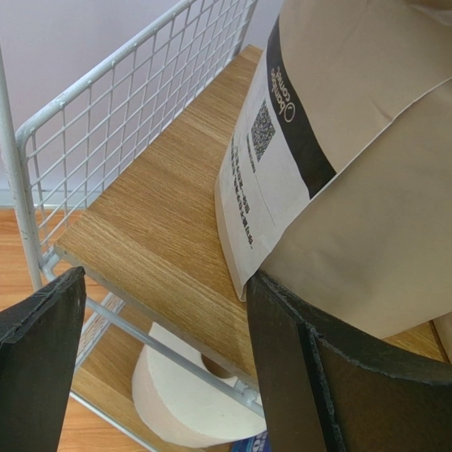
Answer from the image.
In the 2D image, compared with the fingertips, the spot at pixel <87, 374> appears lower.
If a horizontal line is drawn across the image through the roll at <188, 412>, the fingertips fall above it.
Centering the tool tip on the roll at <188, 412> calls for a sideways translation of 1.5 cm to the right.
